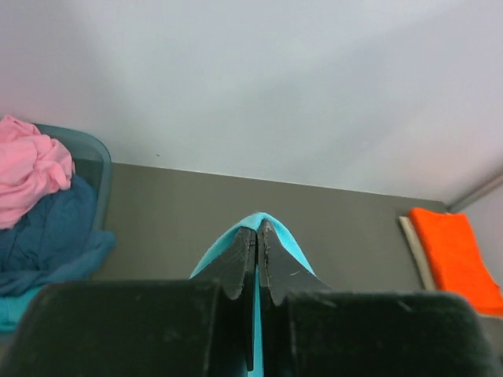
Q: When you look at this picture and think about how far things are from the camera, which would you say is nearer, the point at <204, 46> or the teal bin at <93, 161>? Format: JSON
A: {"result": "point at <204, 46>"}
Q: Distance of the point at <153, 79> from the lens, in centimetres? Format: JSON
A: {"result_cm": 49.3}
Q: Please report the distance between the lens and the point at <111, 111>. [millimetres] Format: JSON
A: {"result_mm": 539}
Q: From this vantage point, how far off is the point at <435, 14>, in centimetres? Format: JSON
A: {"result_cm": 44.4}
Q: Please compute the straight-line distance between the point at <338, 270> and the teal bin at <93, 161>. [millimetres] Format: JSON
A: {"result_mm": 554}
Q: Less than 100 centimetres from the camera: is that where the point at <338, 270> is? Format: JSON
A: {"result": true}
